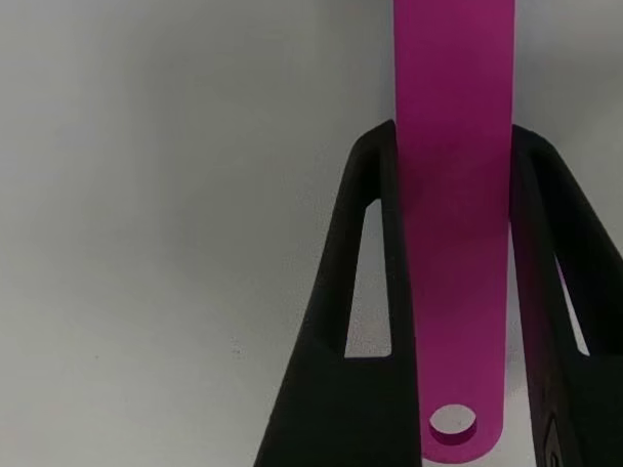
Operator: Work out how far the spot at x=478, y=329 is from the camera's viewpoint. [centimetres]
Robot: Close to 12.1 cm.
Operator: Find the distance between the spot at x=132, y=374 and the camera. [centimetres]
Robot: Roughly 15.7 cm from the viewpoint.
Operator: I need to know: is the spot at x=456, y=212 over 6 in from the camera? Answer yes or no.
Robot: No
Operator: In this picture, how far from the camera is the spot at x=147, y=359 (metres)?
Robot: I'd say 0.155 m.
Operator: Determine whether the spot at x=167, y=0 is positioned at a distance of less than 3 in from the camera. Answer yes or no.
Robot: No
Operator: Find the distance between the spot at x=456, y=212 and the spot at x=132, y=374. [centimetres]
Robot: About 8.5 cm.
